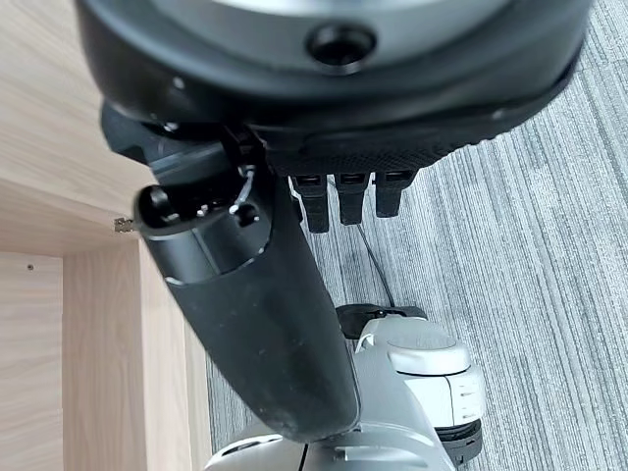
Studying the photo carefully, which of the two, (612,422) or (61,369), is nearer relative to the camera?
(612,422)

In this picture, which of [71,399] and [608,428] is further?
[71,399]

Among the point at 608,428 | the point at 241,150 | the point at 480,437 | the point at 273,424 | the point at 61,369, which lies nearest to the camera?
the point at 241,150

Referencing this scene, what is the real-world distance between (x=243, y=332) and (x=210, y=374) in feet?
2.156

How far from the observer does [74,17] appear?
0.672ft

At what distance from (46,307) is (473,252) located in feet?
2.804

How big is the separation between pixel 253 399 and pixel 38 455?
750 millimetres

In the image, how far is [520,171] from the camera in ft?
1.881

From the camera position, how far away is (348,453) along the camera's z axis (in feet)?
0.412

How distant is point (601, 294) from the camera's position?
20.18 inches

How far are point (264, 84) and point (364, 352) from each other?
0.261 meters

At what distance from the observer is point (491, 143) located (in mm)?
595

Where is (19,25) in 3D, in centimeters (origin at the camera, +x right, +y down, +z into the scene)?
(-20.2, -15.2, 19.8)

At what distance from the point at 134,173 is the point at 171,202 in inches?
14.85

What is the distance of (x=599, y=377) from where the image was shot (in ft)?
1.624

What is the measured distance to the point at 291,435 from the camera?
9.5 cm

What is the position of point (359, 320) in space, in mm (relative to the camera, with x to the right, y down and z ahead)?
(90, 143, 567)

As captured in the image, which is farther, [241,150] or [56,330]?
[56,330]

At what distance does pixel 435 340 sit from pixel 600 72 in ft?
2.196

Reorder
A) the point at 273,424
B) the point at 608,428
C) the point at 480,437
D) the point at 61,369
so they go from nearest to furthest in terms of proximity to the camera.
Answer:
the point at 273,424 → the point at 480,437 → the point at 608,428 → the point at 61,369

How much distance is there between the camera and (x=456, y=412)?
24.3 centimetres

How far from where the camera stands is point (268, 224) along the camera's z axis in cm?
6.5

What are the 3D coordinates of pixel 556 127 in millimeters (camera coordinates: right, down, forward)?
(469, -228, 568)
